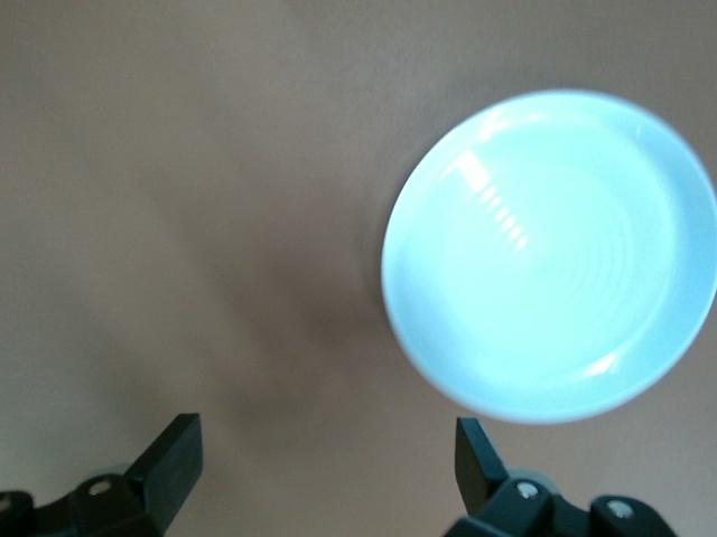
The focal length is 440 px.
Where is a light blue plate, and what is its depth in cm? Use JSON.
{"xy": [549, 265], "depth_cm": 23.9}
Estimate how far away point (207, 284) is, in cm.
25.6
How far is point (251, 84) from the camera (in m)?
0.236
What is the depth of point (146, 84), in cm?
23.8
